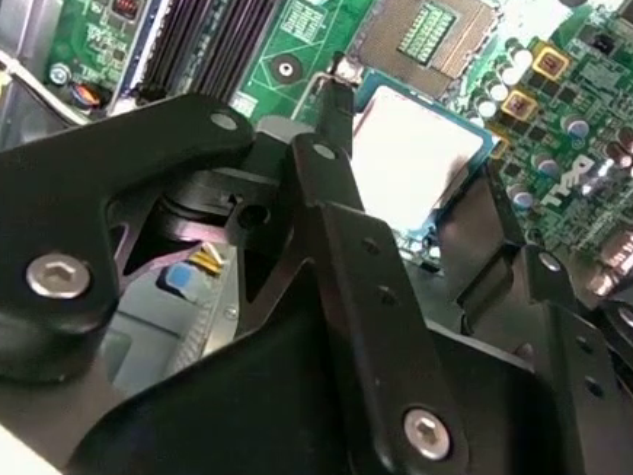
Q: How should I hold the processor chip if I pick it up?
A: Gently, by its edges
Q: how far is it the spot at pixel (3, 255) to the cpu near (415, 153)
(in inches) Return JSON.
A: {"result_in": 4.0}
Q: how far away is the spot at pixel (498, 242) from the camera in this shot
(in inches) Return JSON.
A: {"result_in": 4.9}
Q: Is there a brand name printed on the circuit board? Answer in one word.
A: Yes
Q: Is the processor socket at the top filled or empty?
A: Empty, with nothing seated
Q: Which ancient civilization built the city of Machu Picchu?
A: The Inca civilization built Machu Picchu.
